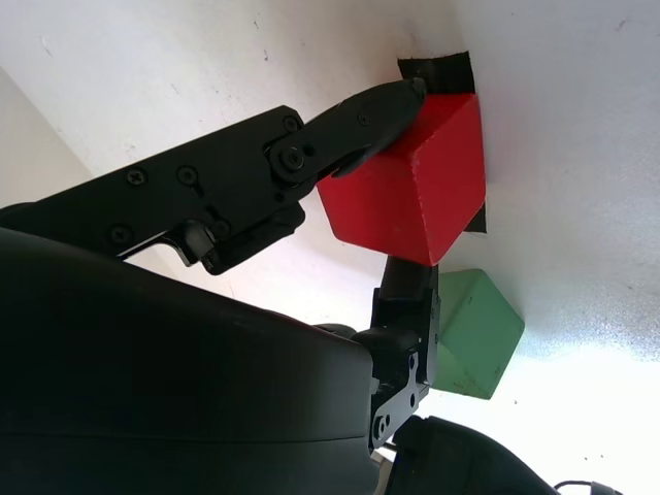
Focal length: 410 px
<question>In terms of distance from the camera, by what margin does the spot at <454, 378> exceed the spot at <157, 195>? No need to be exact. Use a full sentence.</question>
<answer>How much farther the spot at <454, 378> is than the spot at <157, 195> from the camera: 0.14 m.</answer>
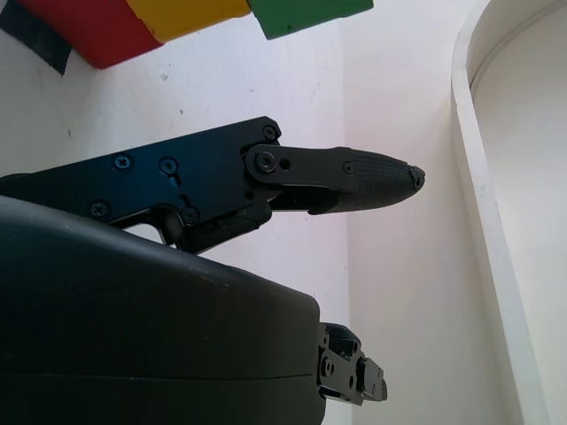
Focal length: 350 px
<question>In terms of distance from the camera, by what margin does the spot at <440, 251> exceed the spot at <78, 97>? No need to be exact. Use a full sentence.</question>
<answer>How much farther the spot at <440, 251> is than the spot at <78, 97> from the camera: 0.50 m.</answer>
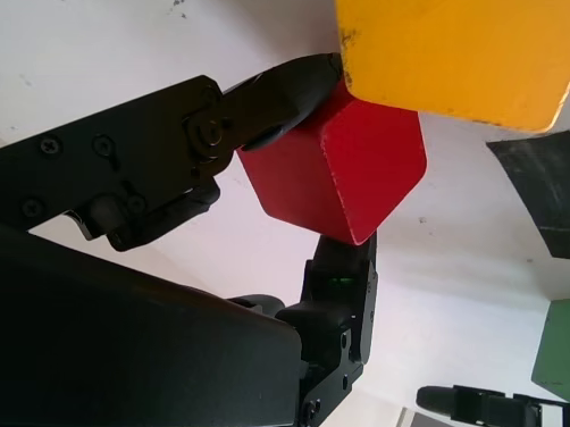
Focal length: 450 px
<question>In terms of distance from the camera, by what margin does the spot at <170, 273> exceed the spot at <139, 118>? No need to be exact. Use a full sentence.</question>
<answer>How much farther the spot at <170, 273> is than the spot at <139, 118> from the camera: 0.62 m.</answer>
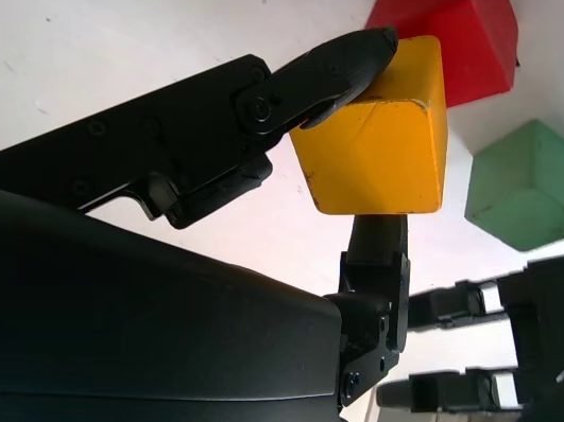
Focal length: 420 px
<question>In terms of distance from the camera, by what margin does the spot at <140, 72> exceed the spot at <158, 110>? No need to be exact. Use a full sentence.</question>
<answer>How much farther the spot at <140, 72> is than the spot at <158, 110> from the camera: 0.23 m.</answer>
